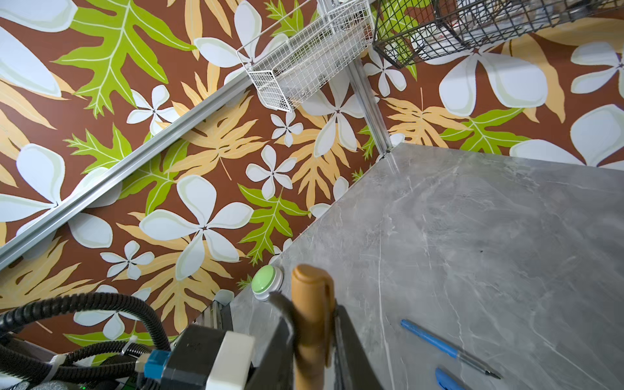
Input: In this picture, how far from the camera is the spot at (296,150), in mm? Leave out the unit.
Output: 657
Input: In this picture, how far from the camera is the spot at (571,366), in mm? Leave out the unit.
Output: 239
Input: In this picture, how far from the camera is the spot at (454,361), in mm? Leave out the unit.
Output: 291
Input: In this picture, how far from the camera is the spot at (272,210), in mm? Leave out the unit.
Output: 671
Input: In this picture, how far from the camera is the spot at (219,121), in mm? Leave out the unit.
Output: 543
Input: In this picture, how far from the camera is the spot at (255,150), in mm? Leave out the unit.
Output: 602
